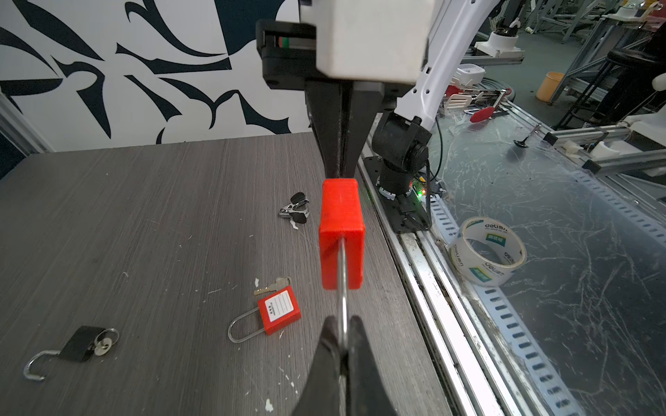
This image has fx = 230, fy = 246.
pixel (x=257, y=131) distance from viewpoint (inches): 26
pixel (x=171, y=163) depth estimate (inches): 20
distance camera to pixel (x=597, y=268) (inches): 14
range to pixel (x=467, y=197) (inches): 18
